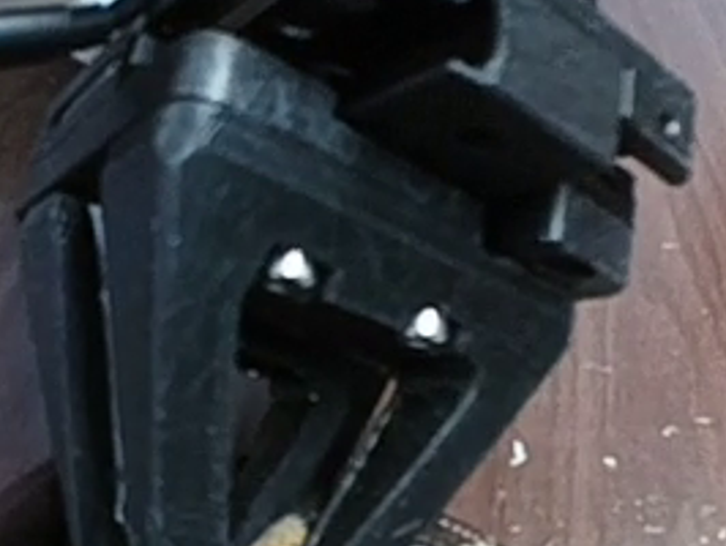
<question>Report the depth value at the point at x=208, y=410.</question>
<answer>4.0 inches</answer>
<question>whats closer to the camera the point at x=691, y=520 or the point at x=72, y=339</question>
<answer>the point at x=72, y=339</answer>
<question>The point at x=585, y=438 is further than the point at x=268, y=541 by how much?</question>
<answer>2.5 inches</answer>
